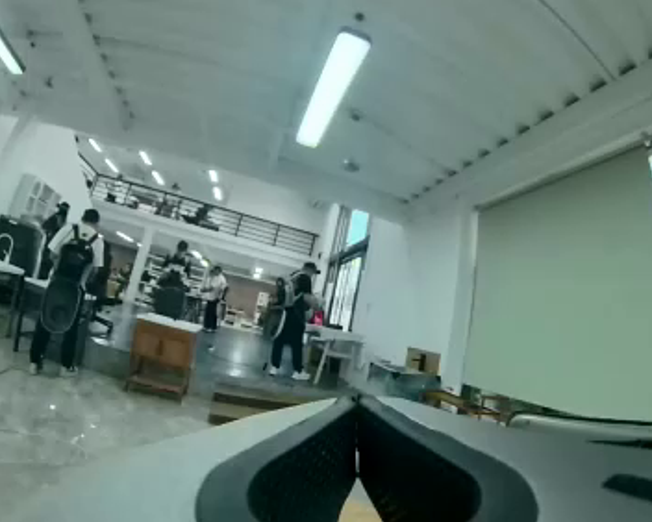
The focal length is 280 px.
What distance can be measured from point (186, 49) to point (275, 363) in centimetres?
354.9

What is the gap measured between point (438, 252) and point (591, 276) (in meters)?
1.612

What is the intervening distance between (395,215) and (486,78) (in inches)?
86.63

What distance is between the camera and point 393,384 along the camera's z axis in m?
2.234

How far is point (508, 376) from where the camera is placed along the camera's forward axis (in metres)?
1.971

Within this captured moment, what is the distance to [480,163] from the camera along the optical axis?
2.422m

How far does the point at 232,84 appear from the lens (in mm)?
2165

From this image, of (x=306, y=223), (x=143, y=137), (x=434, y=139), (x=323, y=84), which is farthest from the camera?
(x=306, y=223)

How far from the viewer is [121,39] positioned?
1.702 m

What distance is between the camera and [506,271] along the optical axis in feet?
7.345

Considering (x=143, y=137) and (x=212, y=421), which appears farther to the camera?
(x=143, y=137)

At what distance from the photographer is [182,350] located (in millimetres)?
2517

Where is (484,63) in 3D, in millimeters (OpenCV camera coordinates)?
(1047, -1342, 1489)

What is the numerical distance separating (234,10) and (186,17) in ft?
1.312

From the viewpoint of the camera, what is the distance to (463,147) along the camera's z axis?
2359 mm

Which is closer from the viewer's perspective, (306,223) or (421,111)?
(421,111)

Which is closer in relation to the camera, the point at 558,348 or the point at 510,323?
the point at 558,348

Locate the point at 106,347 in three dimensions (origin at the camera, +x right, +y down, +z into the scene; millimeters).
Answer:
(-2351, 914, 2549)

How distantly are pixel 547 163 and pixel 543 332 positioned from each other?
1.362 meters

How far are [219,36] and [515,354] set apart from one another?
3.399 meters

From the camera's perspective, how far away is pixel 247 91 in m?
2.230

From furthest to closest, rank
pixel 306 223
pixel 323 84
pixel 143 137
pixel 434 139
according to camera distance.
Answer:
pixel 306 223
pixel 143 137
pixel 434 139
pixel 323 84

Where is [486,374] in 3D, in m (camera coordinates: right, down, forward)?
(1.424, 1.035, 2.193)
